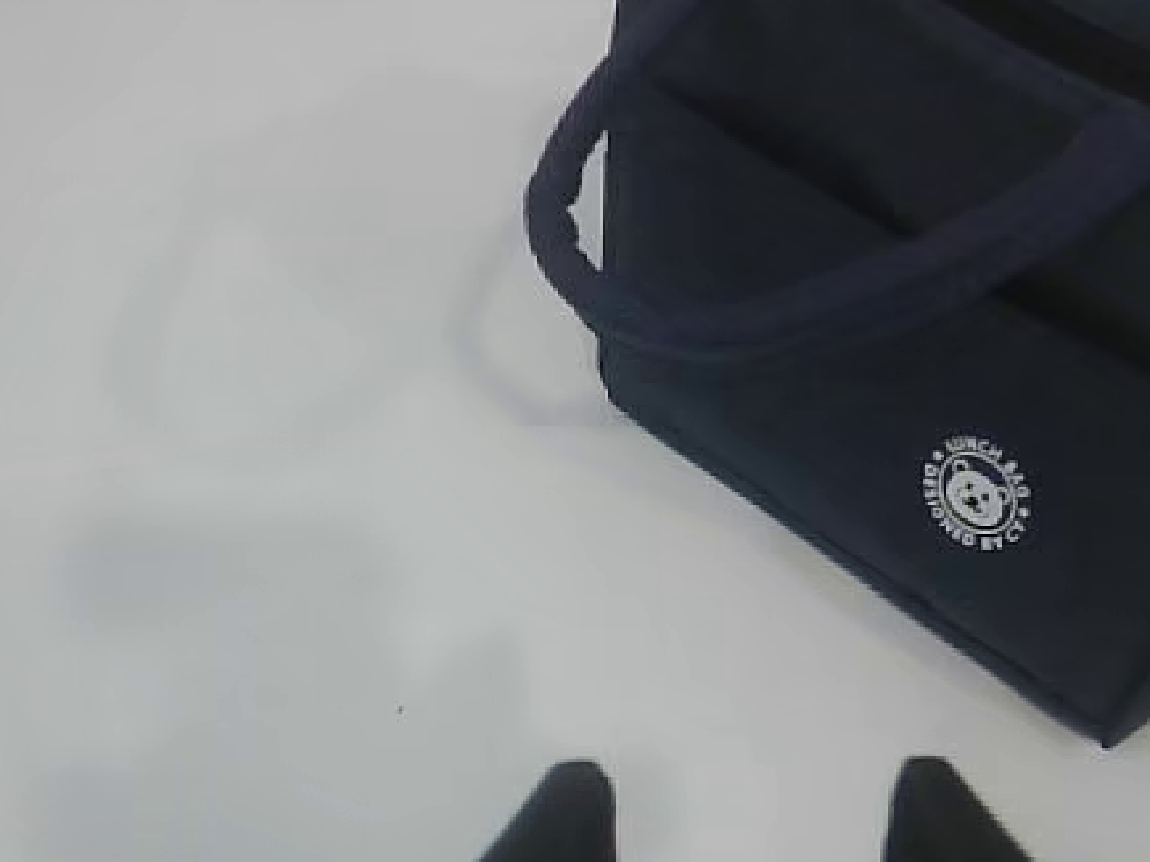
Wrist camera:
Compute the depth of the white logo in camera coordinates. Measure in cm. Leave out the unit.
38.6
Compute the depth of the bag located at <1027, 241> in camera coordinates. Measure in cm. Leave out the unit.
30.2
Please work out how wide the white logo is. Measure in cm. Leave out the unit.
3.7
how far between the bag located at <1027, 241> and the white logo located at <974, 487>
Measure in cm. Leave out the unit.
10.0
